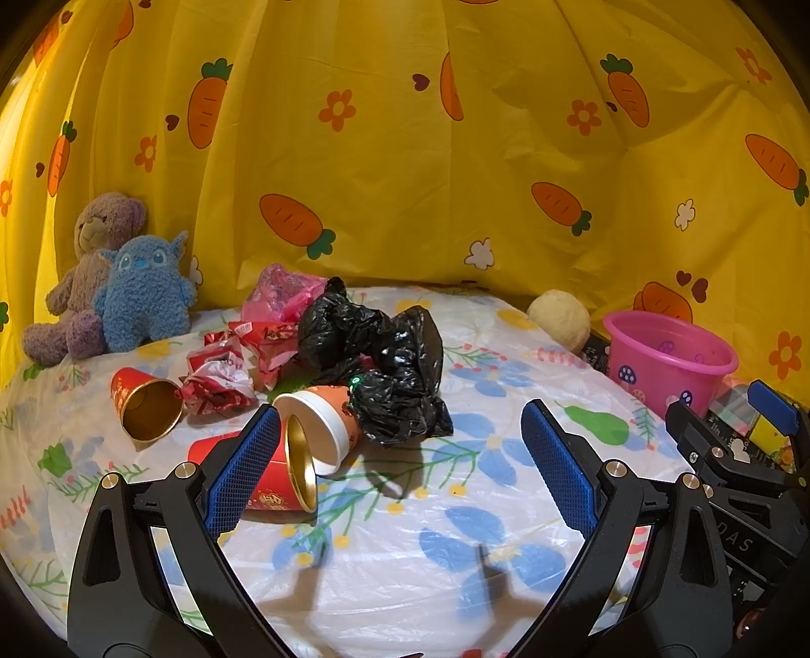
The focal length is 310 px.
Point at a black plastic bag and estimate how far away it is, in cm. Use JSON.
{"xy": [395, 401], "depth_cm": 22.4}
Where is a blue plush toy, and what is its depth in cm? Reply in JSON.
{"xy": [145, 300], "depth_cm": 36.8}
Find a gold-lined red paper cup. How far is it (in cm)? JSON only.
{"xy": [147, 405], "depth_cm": 26.2}
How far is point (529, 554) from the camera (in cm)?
15.6
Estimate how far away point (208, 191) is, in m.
0.396
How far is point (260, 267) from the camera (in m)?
0.518
